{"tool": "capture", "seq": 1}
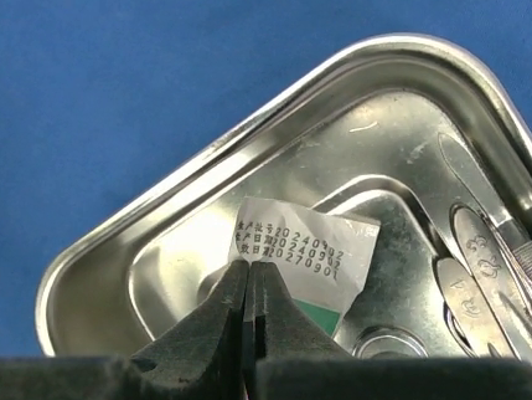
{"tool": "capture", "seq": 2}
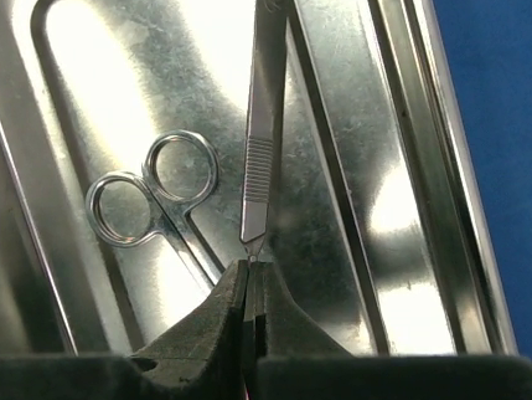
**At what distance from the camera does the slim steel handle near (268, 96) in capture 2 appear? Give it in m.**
Roughly 0.145 meters.

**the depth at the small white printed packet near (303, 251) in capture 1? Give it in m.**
Roughly 0.153 meters.

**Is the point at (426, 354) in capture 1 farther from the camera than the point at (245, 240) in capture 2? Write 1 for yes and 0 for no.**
1

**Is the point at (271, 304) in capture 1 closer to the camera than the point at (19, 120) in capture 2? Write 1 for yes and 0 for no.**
1

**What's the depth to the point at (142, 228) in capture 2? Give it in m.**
Roughly 0.182 meters.

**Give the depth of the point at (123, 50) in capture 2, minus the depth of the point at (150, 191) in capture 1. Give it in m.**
0.033 meters.

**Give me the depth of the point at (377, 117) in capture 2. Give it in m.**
Roughly 0.168 meters.

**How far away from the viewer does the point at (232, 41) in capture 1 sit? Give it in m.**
Roughly 0.176 meters.

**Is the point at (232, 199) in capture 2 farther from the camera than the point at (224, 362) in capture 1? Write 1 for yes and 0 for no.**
1

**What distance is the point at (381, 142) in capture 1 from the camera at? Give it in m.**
Roughly 0.167 meters.

